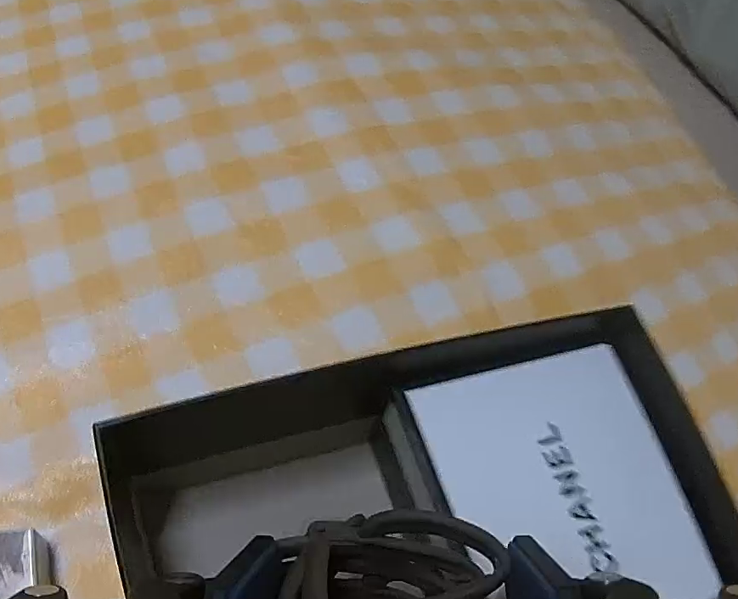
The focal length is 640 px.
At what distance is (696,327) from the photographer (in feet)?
1.02

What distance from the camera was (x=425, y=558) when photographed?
0.14 metres

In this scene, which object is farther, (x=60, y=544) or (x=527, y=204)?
(x=527, y=204)

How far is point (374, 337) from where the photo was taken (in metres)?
0.27

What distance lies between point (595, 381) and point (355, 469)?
9.5 centimetres

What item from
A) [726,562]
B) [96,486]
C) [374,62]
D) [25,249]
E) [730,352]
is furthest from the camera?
[374,62]

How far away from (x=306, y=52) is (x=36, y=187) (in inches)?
6.68

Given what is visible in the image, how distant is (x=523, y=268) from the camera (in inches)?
11.95

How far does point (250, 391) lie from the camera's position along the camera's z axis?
178 mm

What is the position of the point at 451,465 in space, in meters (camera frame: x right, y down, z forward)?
(0.026, 0.051, 0.192)

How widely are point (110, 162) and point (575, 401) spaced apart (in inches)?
9.34

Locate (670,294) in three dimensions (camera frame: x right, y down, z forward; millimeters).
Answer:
(163, -7, 319)

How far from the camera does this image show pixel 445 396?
204 millimetres

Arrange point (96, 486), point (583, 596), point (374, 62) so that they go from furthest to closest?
point (374, 62)
point (96, 486)
point (583, 596)

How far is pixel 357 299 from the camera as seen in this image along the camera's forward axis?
0.28 meters

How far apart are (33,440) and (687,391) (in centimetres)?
29.8

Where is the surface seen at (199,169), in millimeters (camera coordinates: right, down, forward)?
(-81, -65, 297)

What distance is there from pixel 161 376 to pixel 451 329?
0.12m

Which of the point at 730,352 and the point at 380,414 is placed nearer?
the point at 380,414

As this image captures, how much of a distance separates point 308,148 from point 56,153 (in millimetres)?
128

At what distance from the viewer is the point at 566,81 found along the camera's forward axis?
1.324 feet

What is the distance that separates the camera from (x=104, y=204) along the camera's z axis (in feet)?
0.91
